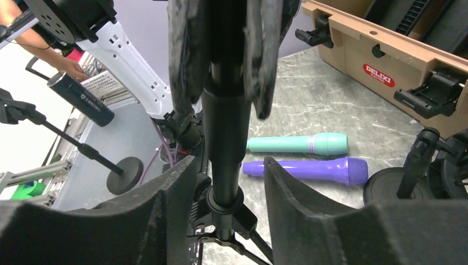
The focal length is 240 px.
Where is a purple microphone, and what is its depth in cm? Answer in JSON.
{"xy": [345, 170], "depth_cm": 40.4}
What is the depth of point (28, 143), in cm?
229.6
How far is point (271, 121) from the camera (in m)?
0.587
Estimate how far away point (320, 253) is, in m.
0.054
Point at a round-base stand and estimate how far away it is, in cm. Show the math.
Position in the image: (121, 182)
Endpoints: (109, 191), (140, 160)
Size in pixels = √((140 − 109)² + (191 − 160)²) = 44 px
True size ≈ 11.1 cm
Depth = focal length × true size ÷ size in pixels = 240 × 11.1 ÷ 44 = 60.5 cm
